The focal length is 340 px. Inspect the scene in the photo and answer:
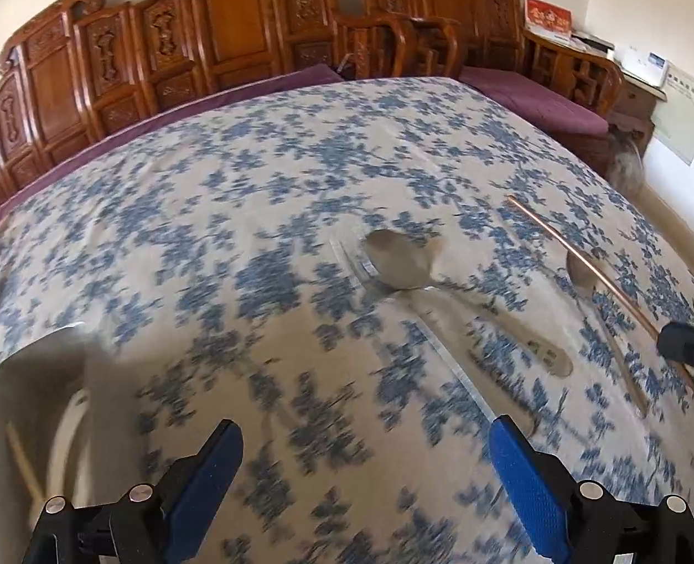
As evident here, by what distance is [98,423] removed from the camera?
12.6 centimetres

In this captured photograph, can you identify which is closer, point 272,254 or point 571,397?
point 571,397

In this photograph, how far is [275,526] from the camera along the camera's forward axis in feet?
0.44

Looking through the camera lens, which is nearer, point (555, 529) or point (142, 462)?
point (555, 529)

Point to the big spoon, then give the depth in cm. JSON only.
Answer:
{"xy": [403, 260], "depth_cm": 23.3}

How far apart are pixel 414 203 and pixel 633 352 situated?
0.22 meters

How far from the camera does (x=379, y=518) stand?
0.14 metres

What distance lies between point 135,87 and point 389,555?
1348 mm

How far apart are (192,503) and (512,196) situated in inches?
13.28

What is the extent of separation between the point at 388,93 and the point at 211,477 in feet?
1.88

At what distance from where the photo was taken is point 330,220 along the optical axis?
28.0 cm

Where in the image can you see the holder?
(43, 374)

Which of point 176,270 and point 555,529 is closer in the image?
point 555,529

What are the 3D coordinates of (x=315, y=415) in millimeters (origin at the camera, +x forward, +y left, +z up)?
(174, 18, -72)

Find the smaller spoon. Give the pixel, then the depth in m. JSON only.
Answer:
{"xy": [586, 277], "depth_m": 0.226}

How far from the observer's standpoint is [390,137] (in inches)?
15.14

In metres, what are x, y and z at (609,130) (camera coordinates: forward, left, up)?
(0.812, -0.856, 0.553)

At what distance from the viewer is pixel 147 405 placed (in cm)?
17.9

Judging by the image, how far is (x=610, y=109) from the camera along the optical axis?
2.717ft

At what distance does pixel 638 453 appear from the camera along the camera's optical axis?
0.14m
